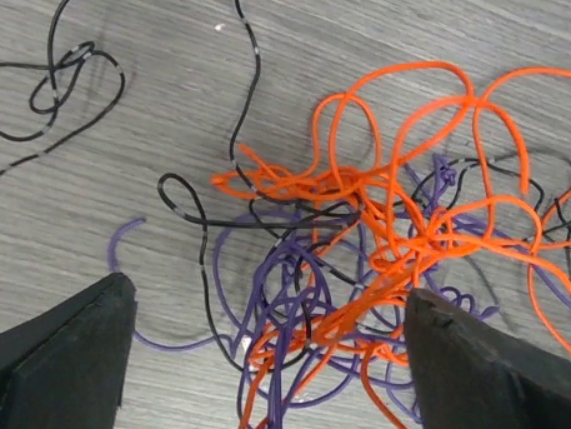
The range from the camera to the point at (x=544, y=159) is 0.229 m.
In this image, the depth of the point at (x=64, y=128) is roughly 0.195 m.
The depth of the point at (x=150, y=149) is 0.202 m.
From the viewpoint of this photo, the point at (x=460, y=44) is 0.213 m away.
The point at (x=460, y=44) and the point at (x=64, y=128) are 0.153 m apart.
The real-world distance between the point at (x=93, y=237) and the point at (x=173, y=294) is approximately 0.038 m.
